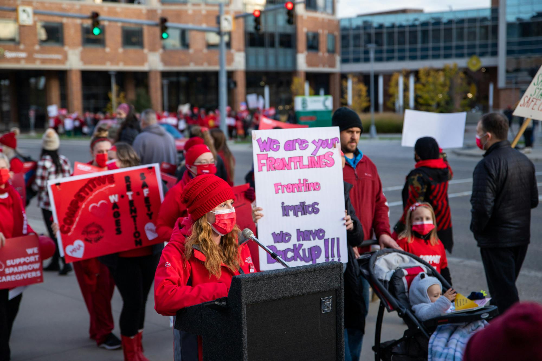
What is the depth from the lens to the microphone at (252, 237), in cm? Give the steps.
Opposite edges: (244, 228), (286, 268)
Actual size parallel to the image plane ~ 30.6 cm
Apparent size = sqrt((286 - 244)**2 + (268 - 228)**2) = 58 px
Focal length ~ 570 px
Distance from the camera = focal length * actual size / apparent size = 570 * 30.6 / 58 = 300.7 cm
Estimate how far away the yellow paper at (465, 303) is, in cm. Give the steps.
Opposite edges: (454, 305), (478, 305)
Actual size parallel to the image plane ~ 14.9 cm
Apparent size = 478 - 454 = 24 px
Distance from the camera = focal length * actual size / apparent size = 570 * 14.9 / 24 = 353.9 cm
